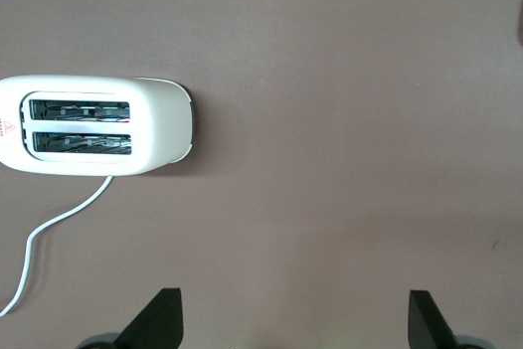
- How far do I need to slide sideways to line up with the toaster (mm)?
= 281 to the left
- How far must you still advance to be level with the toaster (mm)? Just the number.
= 337
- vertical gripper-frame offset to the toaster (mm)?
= 89 up
